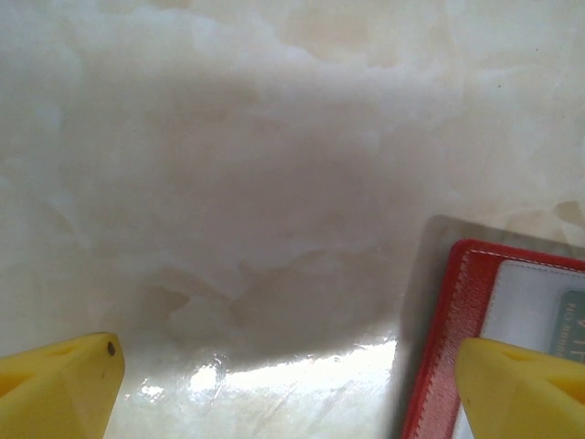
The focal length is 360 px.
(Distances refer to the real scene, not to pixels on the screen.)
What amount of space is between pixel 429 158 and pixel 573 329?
73 mm

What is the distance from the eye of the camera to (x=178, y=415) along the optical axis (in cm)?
10.6

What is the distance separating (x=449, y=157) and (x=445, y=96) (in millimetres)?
18

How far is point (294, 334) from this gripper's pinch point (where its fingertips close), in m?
0.015

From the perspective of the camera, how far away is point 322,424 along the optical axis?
0.114 metres

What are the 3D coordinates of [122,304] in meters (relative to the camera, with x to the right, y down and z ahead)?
(-0.045, 0.023, 0.099)

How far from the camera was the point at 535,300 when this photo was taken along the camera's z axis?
0.113 m

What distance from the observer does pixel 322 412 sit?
0.372 feet

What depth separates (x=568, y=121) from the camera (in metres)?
0.116

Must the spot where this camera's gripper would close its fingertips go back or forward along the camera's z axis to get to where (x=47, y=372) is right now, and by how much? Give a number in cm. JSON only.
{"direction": "back", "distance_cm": 2.5}

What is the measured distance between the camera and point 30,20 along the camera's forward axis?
8.7 cm

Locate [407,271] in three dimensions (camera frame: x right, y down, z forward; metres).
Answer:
(0.038, 0.015, 0.112)

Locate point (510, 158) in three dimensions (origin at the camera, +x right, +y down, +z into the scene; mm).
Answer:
(71, -20, 114)

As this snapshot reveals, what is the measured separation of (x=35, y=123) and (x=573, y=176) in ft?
0.532

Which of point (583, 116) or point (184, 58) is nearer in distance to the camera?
point (184, 58)

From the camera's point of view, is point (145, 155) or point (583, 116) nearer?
point (145, 155)

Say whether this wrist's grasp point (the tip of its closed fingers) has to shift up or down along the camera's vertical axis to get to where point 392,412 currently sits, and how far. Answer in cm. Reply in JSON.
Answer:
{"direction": "down", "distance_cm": 2.8}

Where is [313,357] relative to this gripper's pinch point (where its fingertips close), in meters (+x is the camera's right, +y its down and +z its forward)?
(0.007, 0.007, 0.017)

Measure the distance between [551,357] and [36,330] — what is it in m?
0.127

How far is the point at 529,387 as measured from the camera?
67 millimetres

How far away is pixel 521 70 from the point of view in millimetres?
111

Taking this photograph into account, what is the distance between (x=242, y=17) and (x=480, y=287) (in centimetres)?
10.4

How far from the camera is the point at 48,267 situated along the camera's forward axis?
9.5cm

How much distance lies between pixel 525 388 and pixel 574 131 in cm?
9.2
